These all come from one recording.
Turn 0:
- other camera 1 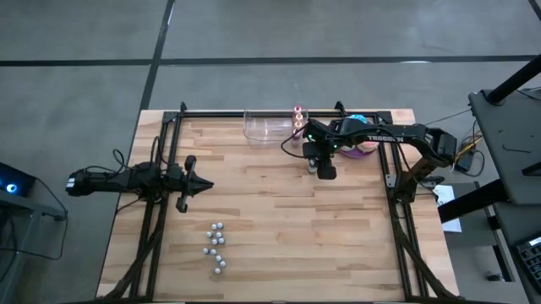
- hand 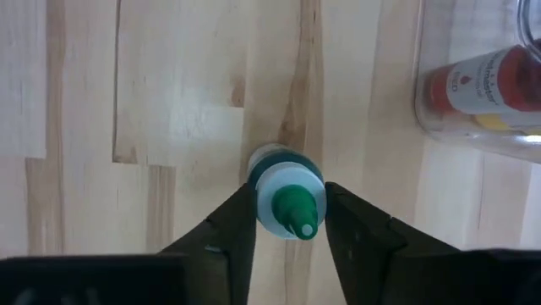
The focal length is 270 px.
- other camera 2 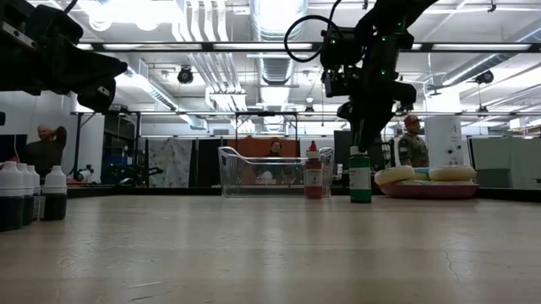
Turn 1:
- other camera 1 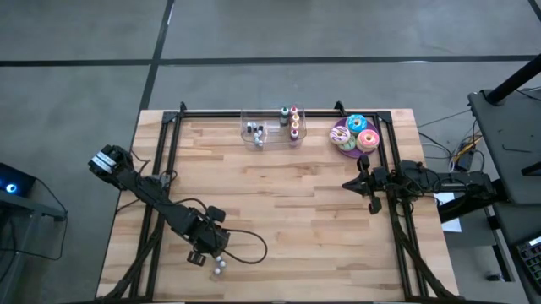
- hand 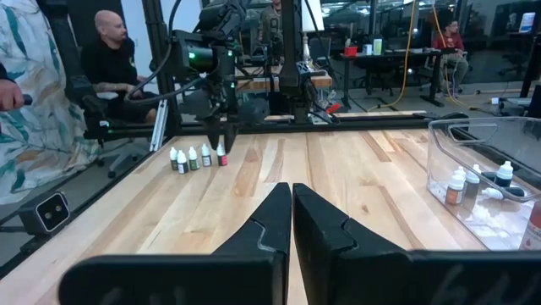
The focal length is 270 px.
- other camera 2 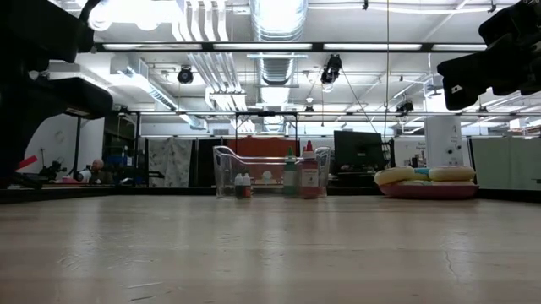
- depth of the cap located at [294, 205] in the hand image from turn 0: 3.6 in
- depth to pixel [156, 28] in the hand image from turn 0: 7.1 in
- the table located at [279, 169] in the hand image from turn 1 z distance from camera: 21.7 in
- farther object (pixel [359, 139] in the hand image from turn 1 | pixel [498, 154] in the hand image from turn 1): pixel [359, 139] in the hand image from turn 1
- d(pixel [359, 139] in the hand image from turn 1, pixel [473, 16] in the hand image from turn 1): 153.2 in
